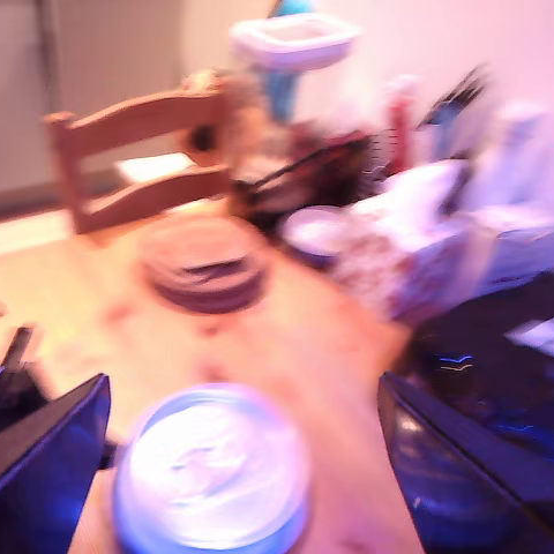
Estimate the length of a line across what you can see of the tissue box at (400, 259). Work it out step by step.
Real span ≈ 15.5 cm
Edge pixels: (345, 238), (452, 279)
Apparent span = √((452 − 345)² + (279 − 238)²) = 115 px
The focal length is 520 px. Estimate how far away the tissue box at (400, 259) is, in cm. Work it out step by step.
Depth = focal length × real span ÷ apparent span = 520 × 15.5 ÷ 115 = 70.1 cm
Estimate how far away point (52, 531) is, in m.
0.101
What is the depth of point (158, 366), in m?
0.619
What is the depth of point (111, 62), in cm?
186.7
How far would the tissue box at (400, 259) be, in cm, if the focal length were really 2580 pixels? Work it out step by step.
Depth = focal length × real span ÷ apparent span = 2580 × 15.5 ÷ 115 = 347.7 cm
